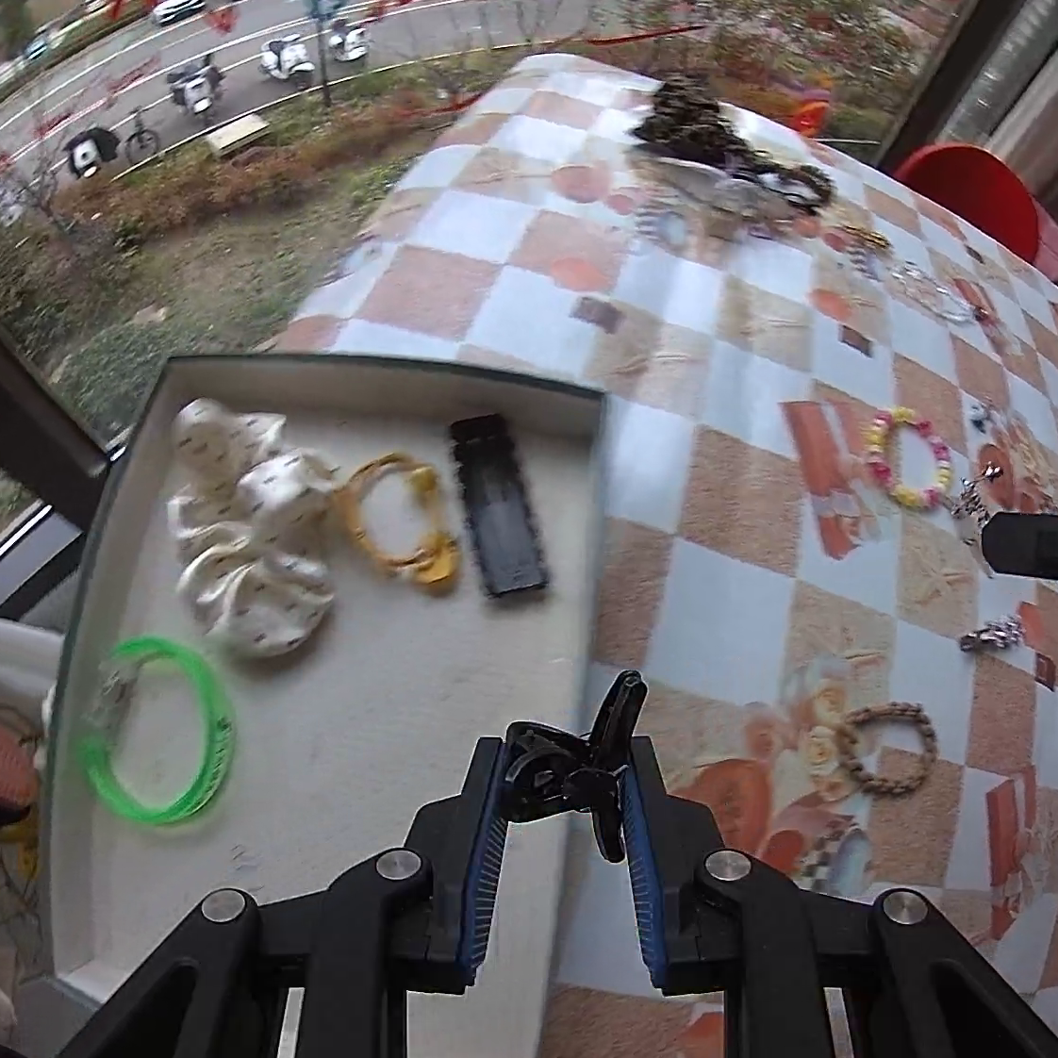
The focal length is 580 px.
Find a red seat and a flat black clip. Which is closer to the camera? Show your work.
Red seat: at (984, 197), depth ≈ 65.8 cm
Flat black clip: at (499, 513), depth ≈ 23.7 cm
Depths: 23.7 < 65.8
Closer: flat black clip
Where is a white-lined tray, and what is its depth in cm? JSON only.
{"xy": [371, 716], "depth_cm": 21.2}
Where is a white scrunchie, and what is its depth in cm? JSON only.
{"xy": [249, 537], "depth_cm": 20.0}
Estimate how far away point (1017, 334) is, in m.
0.378
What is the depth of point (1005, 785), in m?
0.251
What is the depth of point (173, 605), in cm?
21.1
